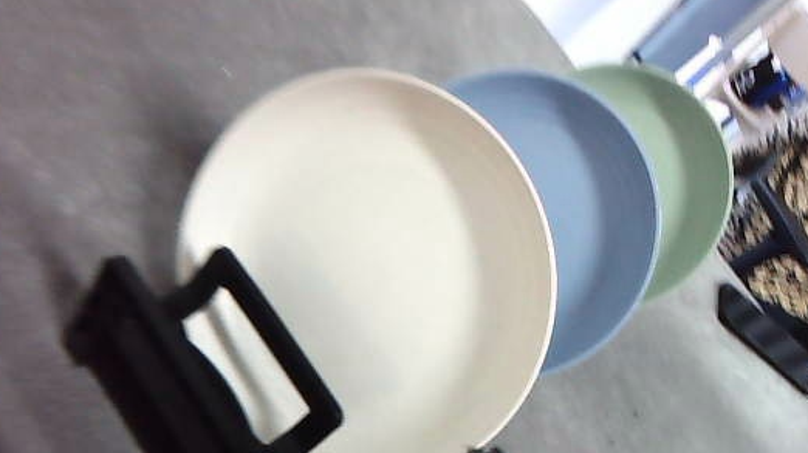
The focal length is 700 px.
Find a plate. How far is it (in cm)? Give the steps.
Position in the image: (581, 155)
Endpoints: (529, 71), (617, 329)
Size in pixels = sqrt((617 - 529)^2 + (329 - 71)^2) = 273 px
Real size: about 16.6 cm
Distance from the camera = focal length * real size / size in pixels = 700 * 16.6 / 273 = 42.6 cm
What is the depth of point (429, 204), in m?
0.362
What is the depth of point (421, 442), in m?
0.359
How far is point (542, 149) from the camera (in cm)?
44.5
